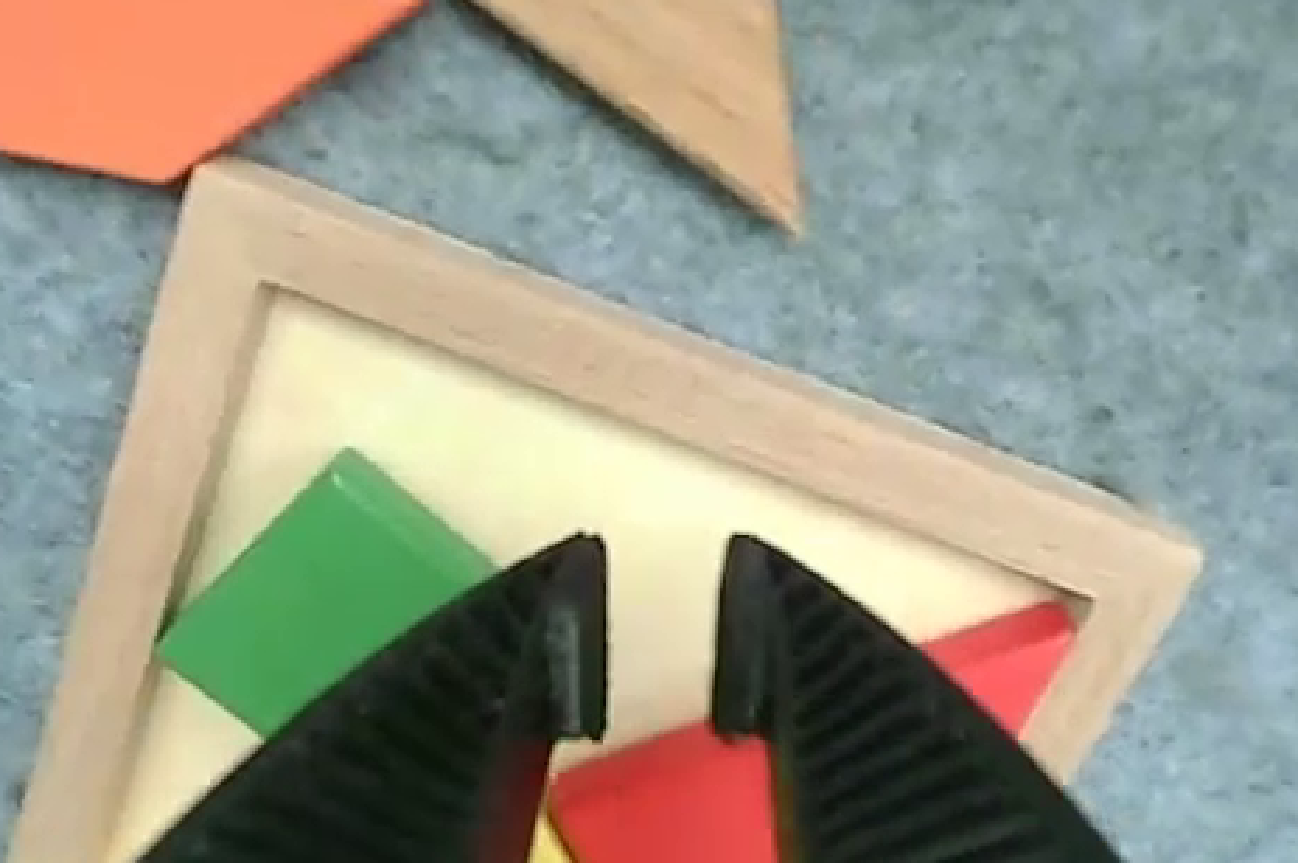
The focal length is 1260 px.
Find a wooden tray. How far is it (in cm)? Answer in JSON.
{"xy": [688, 388], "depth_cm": 14.3}
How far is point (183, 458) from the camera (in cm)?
14.5
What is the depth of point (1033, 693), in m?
0.15
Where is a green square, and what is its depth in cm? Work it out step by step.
Pixel: (326, 592)
Opposite edges: (223, 705), (423, 505)
Size in pixels = sqrt((423 - 223)^2 + (705 - 505)^2) = 283 px
Real size ≈ 3.5 cm
Depth = focal length * real size / size in pixels = 1260 * 3.5 / 283 = 15.6 cm
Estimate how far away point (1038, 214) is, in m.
0.14
